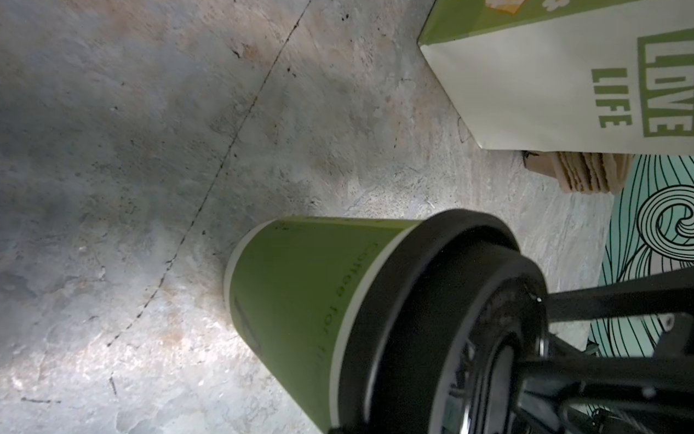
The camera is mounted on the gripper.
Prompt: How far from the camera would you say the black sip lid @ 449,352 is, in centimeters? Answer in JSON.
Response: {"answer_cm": 8.1}

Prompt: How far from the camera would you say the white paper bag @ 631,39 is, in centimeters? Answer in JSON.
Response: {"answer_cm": 17.3}

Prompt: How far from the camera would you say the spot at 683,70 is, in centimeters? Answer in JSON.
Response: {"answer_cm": 17.4}

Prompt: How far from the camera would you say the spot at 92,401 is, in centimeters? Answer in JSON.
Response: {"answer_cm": 14.3}

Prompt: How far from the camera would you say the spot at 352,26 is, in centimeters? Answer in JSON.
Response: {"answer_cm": 20.8}

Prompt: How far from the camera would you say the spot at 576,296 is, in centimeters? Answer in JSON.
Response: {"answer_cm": 13.7}

